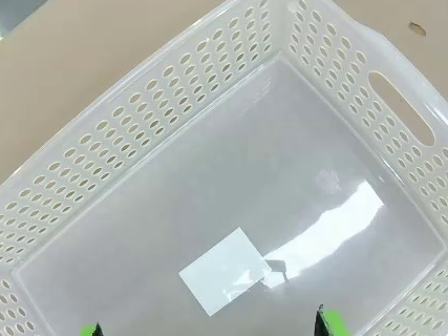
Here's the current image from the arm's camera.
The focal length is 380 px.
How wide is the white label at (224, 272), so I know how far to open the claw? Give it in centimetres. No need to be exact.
That'd be about 3 centimetres.

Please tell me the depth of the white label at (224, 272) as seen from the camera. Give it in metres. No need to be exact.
That's 0.24 metres.

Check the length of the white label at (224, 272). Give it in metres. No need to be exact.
0.05 metres end to end.

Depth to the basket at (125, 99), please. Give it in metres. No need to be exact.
Roughly 0.20 metres.

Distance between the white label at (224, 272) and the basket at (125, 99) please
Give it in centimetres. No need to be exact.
About 12 centimetres, straight-line.

